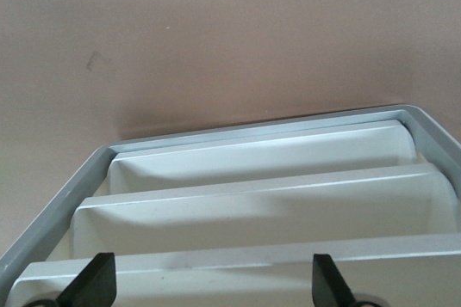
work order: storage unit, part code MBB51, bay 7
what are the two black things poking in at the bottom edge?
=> gripper fingers
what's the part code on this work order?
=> the part code is MBB51.
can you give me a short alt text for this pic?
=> white plastic compartments in a grey frame
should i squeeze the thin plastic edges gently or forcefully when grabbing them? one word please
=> gently
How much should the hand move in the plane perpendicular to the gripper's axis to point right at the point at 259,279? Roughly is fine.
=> Right: 23 mm, down: 7 mm.
